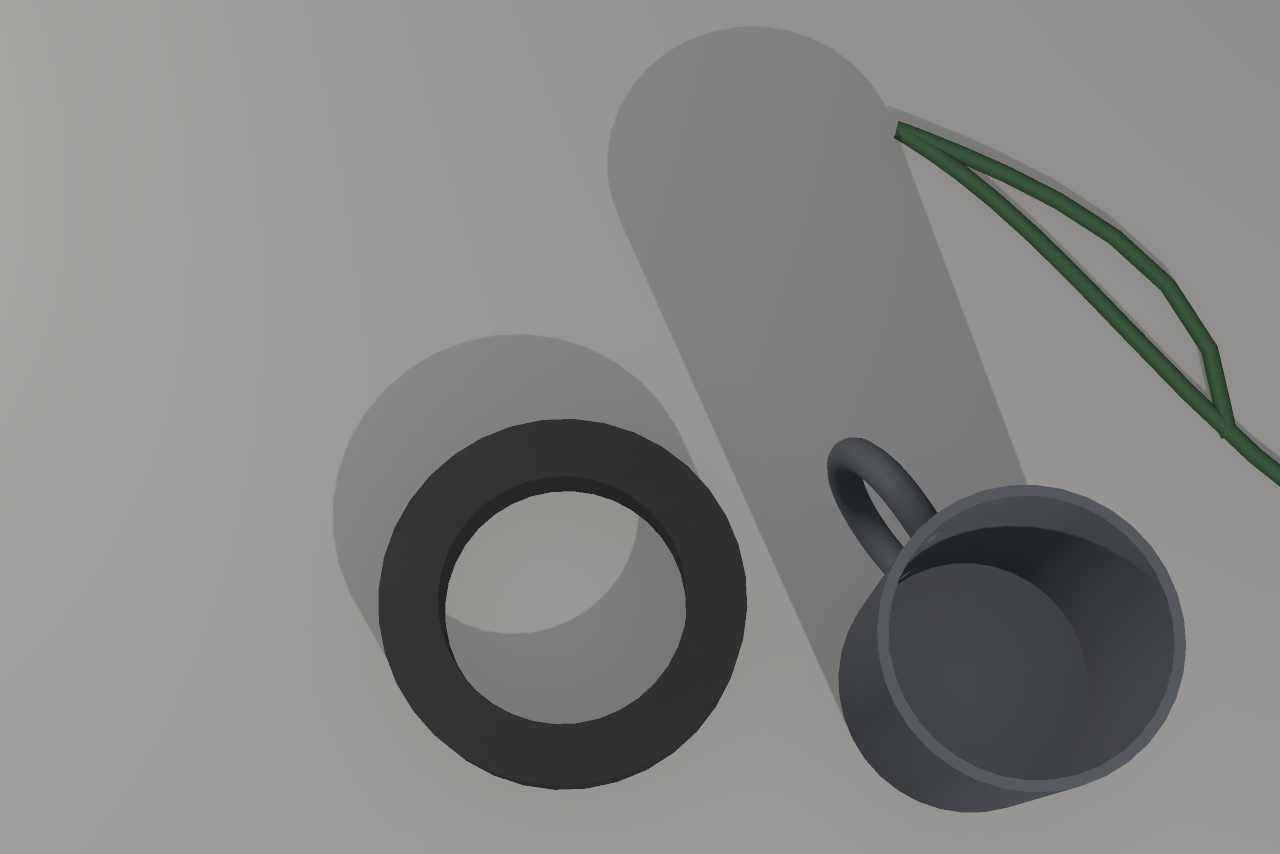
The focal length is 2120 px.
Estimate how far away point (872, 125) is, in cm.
70.4
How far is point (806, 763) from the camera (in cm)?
65.8
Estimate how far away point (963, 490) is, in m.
0.68
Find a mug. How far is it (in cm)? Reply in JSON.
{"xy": [1001, 639], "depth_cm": 66.2}
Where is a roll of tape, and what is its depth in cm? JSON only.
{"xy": [512, 480], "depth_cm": 65.3}
